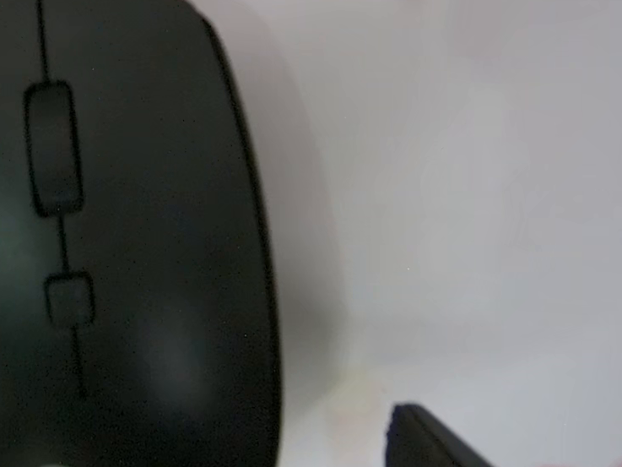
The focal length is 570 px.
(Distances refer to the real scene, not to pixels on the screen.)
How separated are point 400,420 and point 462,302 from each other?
1.01 inches

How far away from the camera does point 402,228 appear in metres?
0.115

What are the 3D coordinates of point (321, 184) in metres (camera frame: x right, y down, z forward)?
(0.001, -0.008, 0.108)

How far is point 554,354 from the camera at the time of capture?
5.23 inches

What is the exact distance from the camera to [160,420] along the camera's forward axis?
79 mm

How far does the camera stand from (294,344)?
0.117 m

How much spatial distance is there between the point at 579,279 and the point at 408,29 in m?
0.055

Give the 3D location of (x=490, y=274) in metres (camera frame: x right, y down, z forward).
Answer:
(0.030, 0.005, 0.123)

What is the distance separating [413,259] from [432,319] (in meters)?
0.012

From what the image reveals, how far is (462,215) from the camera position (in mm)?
117

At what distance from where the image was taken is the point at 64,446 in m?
0.076

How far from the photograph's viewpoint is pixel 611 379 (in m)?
0.138

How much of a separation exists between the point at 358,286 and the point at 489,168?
1.18 inches

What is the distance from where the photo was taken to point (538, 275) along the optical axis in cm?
12.6

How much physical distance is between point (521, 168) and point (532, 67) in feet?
0.054

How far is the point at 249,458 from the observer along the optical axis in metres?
0.086

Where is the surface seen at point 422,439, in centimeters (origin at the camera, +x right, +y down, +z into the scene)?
(1.4, 2.8, 10.3)
